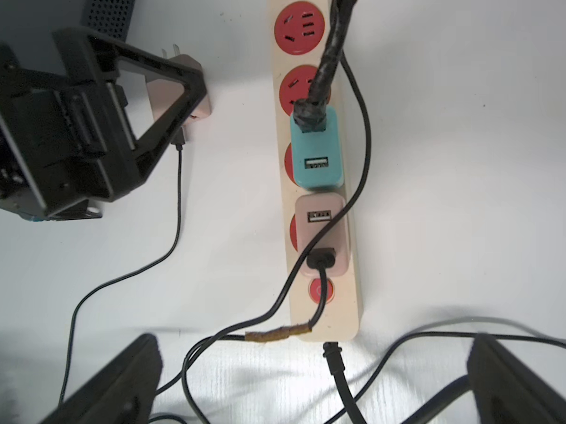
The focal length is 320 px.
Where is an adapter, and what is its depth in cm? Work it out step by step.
Position in the image: (315, 146)
Edges: (292, 149), (340, 146)
Apparent span = √((340 − 292)² + (149 − 146)²) = 48 px
True span ≈ 2.6 cm
Depth = focal length × true span ÷ apparent span = 320 × 2.6 ÷ 48 = 17.3 cm
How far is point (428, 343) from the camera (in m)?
0.22
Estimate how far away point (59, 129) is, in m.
0.14
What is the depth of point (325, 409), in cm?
23.0
